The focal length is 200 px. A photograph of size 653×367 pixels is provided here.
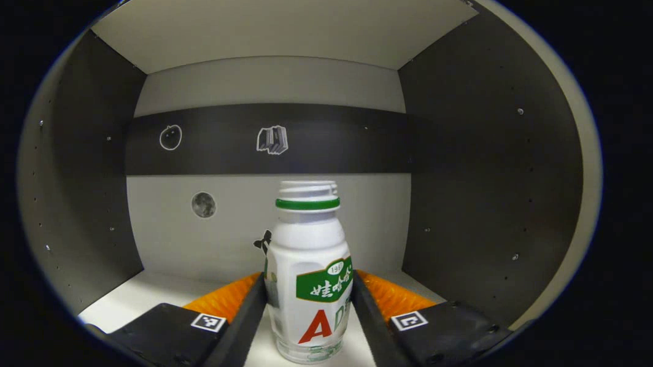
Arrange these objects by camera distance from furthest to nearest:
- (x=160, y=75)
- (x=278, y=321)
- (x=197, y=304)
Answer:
(x=160, y=75) → (x=278, y=321) → (x=197, y=304)

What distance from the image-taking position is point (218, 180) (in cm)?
25.1

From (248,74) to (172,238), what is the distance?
0.326 m

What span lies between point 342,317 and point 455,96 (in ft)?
0.919

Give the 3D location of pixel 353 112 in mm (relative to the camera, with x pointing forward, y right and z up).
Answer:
(287, 44, 126)

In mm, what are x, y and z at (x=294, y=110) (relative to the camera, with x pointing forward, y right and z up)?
(267, -44, 121)

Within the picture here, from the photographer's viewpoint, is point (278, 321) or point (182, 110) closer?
point (278, 321)

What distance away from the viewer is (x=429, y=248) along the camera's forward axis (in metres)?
0.240

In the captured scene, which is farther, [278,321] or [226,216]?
[226,216]

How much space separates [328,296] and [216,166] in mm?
238

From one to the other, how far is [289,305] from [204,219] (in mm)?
223

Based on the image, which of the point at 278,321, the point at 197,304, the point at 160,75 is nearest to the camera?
the point at 197,304

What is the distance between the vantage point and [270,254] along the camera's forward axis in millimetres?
106

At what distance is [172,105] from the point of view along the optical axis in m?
0.220

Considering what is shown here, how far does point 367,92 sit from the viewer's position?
0.296 meters

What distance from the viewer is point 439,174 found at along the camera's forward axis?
22.9 centimetres

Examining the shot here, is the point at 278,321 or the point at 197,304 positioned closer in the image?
the point at 197,304

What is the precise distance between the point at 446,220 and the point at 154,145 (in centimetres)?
43.9

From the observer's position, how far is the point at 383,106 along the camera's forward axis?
0.304 meters

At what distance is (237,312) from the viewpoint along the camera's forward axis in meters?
0.077

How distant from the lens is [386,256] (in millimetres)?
306

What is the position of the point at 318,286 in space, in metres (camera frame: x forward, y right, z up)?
(0.097, -0.003, -0.067)

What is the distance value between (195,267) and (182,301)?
0.076m
